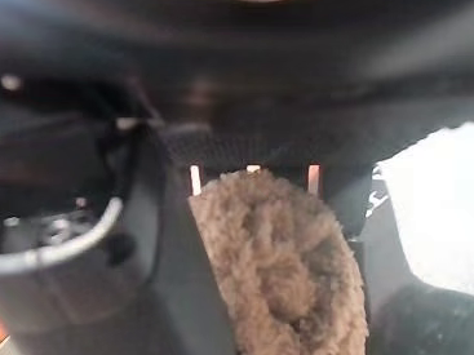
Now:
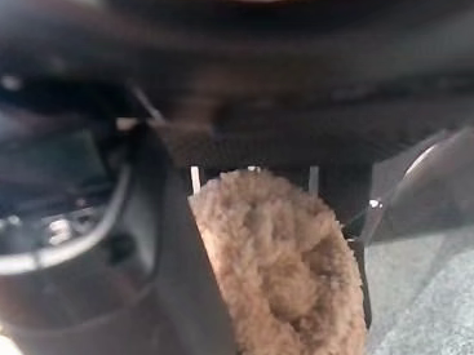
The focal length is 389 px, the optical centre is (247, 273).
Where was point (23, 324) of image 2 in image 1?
on the gripper
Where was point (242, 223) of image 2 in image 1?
moved
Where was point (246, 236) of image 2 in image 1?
moved
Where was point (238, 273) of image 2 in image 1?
moved
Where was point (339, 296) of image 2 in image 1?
moved
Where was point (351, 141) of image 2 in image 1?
on the gripper
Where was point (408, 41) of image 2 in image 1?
on the gripper
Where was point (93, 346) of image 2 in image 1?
on the gripper
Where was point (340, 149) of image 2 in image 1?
on the gripper
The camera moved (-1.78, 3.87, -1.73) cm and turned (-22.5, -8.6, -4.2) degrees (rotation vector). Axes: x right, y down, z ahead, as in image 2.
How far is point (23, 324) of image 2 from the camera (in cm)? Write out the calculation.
Same point in image 1: it moves with the camera, so can't triangulate
Depth ≈ 6.0 cm
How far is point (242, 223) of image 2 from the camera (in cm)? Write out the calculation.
Same point in image 1: it moved, so can't triangulate
Depth ≈ 9.2 cm
